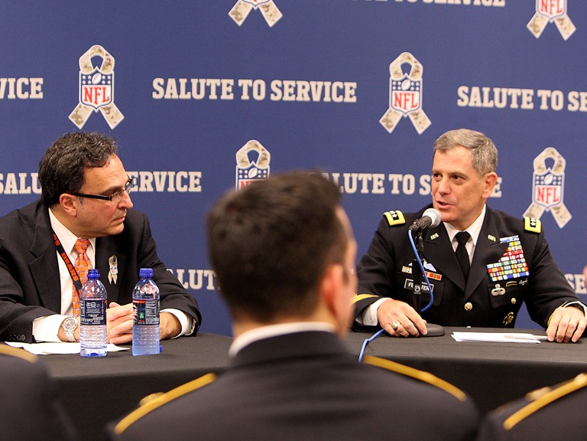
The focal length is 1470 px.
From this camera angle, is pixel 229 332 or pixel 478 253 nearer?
pixel 478 253

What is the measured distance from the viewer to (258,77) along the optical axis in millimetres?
7711

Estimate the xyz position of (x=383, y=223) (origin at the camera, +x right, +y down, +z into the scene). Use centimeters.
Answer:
(39, 2, 644)

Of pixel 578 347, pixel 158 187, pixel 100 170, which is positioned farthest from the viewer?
pixel 158 187

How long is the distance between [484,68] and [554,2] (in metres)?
0.53

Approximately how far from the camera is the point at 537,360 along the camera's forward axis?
4.31 m

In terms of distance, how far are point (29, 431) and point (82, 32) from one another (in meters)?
5.65

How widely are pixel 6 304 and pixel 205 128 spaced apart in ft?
9.26

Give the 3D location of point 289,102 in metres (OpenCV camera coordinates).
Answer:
(-0.02, -0.62, 7.75)

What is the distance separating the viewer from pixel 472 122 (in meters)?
7.86

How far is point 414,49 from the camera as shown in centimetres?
781

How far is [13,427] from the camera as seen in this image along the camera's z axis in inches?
86.5

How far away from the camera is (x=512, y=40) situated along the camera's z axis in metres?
7.90

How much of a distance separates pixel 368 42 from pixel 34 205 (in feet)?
8.27

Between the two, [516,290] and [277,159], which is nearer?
[516,290]

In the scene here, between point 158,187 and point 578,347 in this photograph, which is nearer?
point 578,347

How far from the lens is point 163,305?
541cm

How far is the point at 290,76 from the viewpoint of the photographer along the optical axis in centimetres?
774

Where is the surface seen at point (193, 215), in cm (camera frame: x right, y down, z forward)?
(-53, -3, 784)

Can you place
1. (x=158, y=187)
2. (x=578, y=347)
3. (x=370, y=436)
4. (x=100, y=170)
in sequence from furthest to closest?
(x=158, y=187) → (x=100, y=170) → (x=578, y=347) → (x=370, y=436)

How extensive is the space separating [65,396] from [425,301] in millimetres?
2643

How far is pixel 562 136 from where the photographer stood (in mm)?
7970

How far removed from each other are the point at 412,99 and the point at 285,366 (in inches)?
230
